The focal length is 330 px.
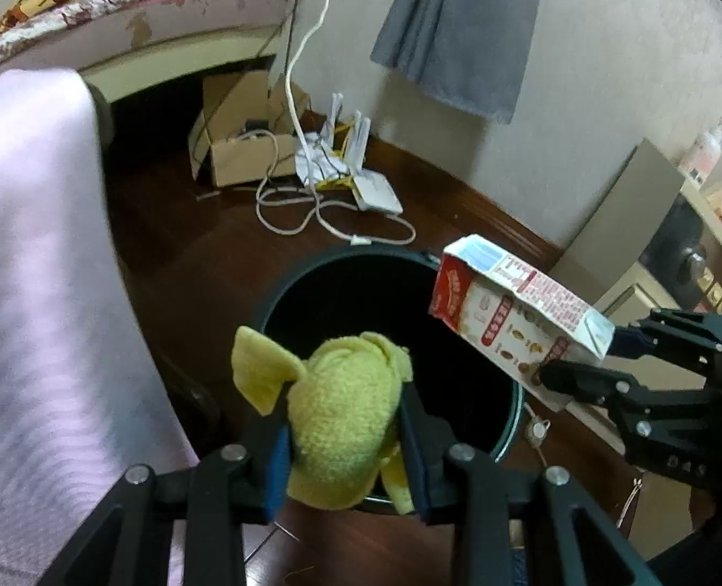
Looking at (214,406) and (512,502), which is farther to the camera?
(214,406)

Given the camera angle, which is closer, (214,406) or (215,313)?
(214,406)

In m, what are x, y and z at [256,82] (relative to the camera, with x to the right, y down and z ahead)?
(-0.289, -0.609, 0.762)

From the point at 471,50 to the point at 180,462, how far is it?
666mm

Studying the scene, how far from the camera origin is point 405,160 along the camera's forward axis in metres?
0.83

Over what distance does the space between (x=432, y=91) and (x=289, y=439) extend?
2.007ft

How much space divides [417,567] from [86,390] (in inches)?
18.39

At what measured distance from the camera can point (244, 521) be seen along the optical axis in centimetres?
6.0

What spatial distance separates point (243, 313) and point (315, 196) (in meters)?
0.33

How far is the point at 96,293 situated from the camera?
9.0 cm

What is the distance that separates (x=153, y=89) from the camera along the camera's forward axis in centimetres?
62.7

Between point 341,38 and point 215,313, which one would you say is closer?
point 215,313

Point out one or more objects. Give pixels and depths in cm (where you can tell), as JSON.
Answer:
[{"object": "black trash bin", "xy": [301, 286], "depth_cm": 29.5}, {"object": "yellow cloth", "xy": [344, 425], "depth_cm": 9.1}, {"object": "pink cloth", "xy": [9, 264]}, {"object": "carton", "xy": [515, 318], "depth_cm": 16.7}]

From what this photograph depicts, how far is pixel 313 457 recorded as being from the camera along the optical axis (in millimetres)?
89

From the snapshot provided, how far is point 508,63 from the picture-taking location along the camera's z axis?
41.0cm

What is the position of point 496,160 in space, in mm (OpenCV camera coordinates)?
(331, -325, 700)

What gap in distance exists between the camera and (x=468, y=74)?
1.468 ft

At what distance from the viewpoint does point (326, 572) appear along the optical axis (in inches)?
12.25
